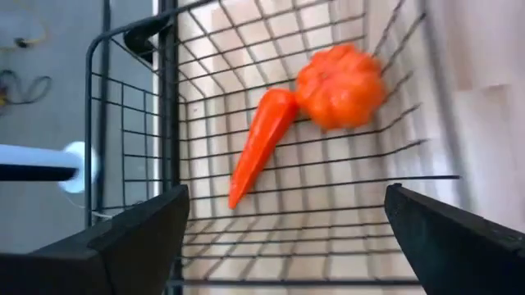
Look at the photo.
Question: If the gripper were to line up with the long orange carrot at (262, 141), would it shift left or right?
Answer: Left.

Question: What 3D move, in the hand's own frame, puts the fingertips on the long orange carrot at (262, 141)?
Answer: Left by 1.4 cm, down by 3.2 cm, forward by 17.3 cm.

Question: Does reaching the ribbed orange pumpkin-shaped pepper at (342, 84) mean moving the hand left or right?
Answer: Right.

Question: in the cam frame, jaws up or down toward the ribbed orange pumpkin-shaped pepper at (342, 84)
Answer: Up.

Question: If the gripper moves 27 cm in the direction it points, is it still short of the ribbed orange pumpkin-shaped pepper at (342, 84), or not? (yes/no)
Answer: No.

